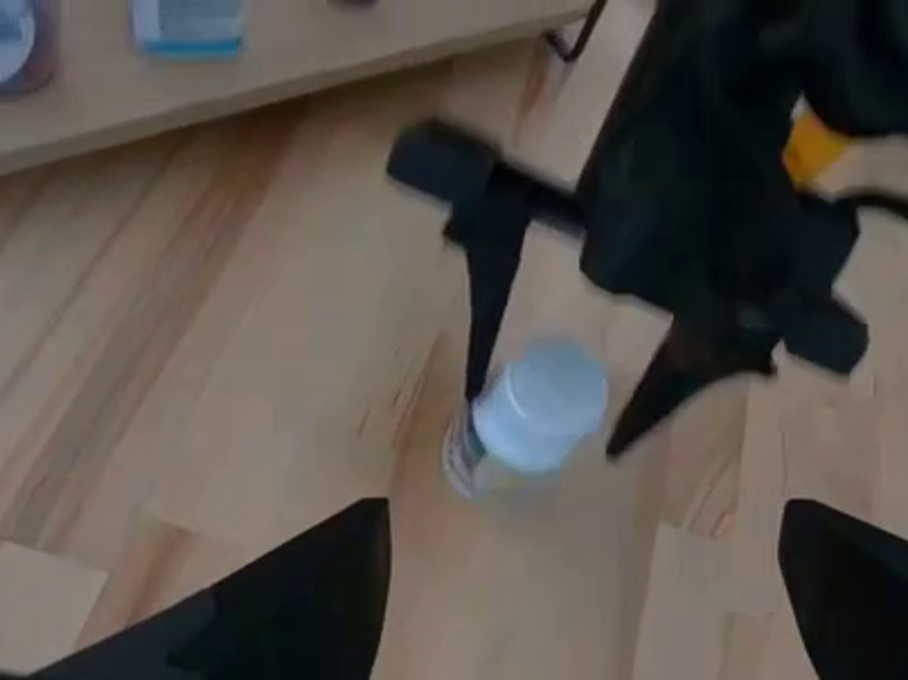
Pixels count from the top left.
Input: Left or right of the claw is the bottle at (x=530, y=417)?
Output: Left.
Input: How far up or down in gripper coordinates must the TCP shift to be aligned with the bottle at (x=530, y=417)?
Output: Down by 4.1 cm.
